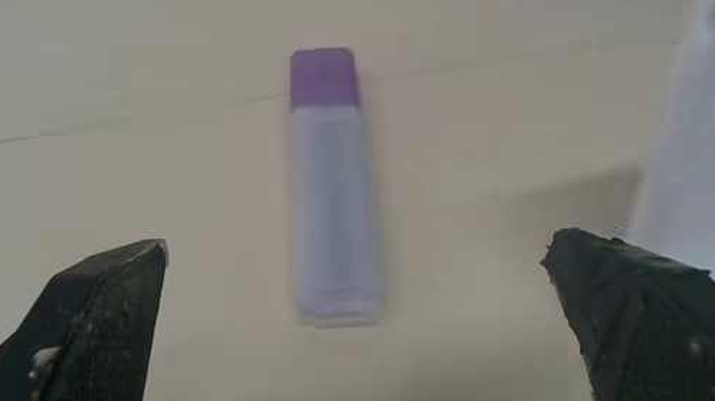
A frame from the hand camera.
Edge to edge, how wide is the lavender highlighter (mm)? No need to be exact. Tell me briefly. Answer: 29 mm wide.
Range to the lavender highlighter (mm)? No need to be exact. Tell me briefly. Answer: The camera is 193 mm from the lavender highlighter.
